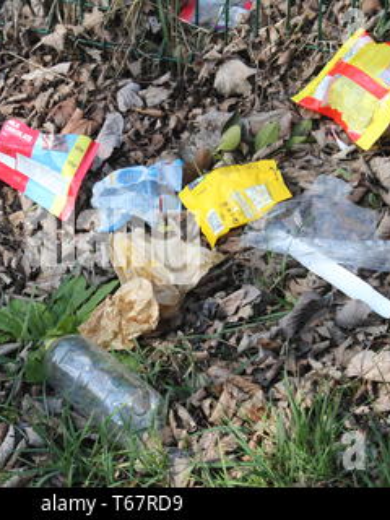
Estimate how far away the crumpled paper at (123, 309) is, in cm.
370.2
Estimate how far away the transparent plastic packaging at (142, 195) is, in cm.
429.5
